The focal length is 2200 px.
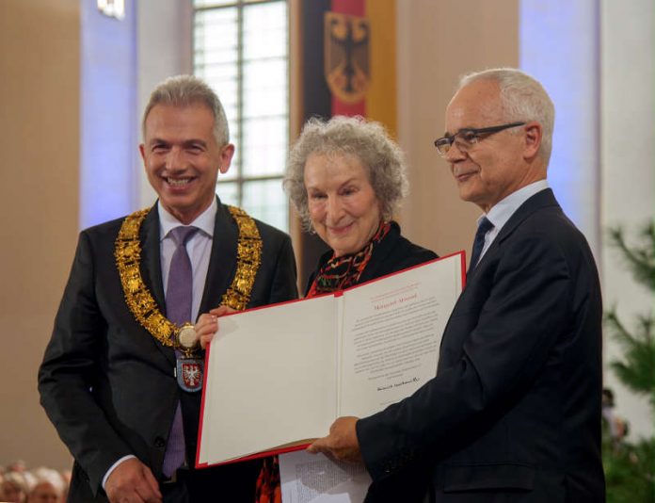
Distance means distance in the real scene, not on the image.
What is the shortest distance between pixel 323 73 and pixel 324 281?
1508 centimetres

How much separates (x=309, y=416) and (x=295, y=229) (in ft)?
54.1

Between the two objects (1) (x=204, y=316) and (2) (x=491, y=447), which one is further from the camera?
(1) (x=204, y=316)

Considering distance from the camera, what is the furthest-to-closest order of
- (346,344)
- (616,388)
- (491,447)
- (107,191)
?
1. (107,191)
2. (616,388)
3. (346,344)
4. (491,447)

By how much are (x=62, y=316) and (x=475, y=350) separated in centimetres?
208

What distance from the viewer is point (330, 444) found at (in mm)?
6066

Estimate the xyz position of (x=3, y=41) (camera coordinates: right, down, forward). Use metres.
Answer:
(-3.40, -2.20, 23.11)

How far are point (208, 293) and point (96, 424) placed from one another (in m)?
0.63

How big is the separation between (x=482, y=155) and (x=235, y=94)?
20343mm

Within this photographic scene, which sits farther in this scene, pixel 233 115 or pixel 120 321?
pixel 233 115

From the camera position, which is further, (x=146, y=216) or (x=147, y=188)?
(x=147, y=188)

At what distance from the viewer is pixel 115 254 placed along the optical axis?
7.34m

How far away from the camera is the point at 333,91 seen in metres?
22.3

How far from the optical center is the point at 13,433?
2220 centimetres

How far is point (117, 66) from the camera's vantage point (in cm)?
2433

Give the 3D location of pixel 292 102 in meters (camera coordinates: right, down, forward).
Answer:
(-0.36, -1.54, 22.75)

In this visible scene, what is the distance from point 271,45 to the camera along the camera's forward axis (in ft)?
86.4

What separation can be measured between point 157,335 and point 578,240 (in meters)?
1.82

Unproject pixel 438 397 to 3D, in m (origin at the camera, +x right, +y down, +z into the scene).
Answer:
(0.28, 0.37, 5.51)

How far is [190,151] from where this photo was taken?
7.32 m

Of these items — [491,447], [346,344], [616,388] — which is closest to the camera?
[491,447]

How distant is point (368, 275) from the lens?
23.4 ft

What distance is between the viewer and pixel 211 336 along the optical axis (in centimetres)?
687
